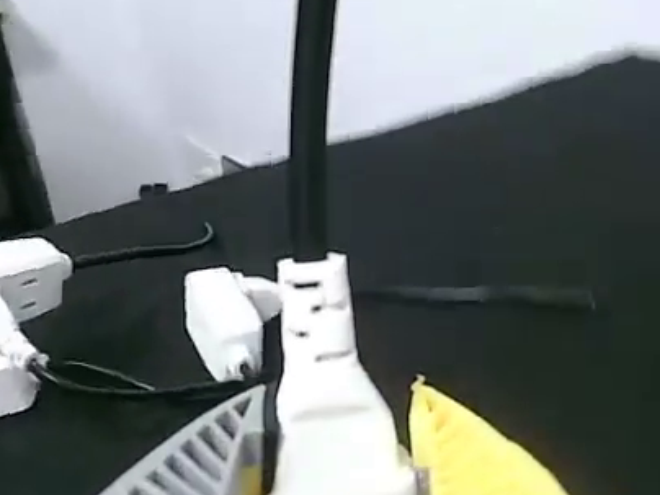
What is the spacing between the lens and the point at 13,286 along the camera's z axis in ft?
0.964

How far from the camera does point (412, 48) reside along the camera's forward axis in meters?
0.890

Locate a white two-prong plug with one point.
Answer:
[322, 414]

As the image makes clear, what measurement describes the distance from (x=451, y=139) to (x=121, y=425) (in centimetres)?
33.3

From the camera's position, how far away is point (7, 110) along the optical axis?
4.448 ft

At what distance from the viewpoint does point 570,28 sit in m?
0.734

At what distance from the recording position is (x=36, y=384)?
294mm

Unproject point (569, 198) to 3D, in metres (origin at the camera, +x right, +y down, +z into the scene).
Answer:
(0.142, -0.029, 0.442)

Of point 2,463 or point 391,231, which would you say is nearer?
point 2,463

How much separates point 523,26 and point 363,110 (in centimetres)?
27.3

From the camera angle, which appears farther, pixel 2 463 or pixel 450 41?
pixel 450 41

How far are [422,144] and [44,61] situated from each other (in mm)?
1074

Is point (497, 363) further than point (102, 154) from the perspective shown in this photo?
No

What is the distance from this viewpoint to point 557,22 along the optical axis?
29.15 inches

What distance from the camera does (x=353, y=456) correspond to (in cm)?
11.8

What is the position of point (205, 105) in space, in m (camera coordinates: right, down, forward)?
(-0.213, -0.242, 1.281)

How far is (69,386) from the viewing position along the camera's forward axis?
0.986ft

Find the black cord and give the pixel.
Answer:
(309,75)

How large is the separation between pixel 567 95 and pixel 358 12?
40.1 cm
